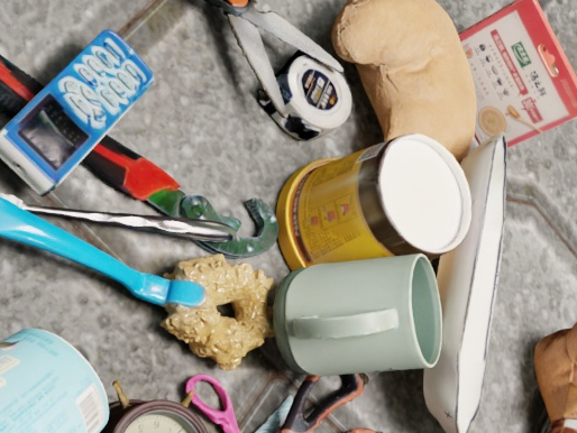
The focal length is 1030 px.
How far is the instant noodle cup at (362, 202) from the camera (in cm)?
79.6
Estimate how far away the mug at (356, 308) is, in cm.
73.0
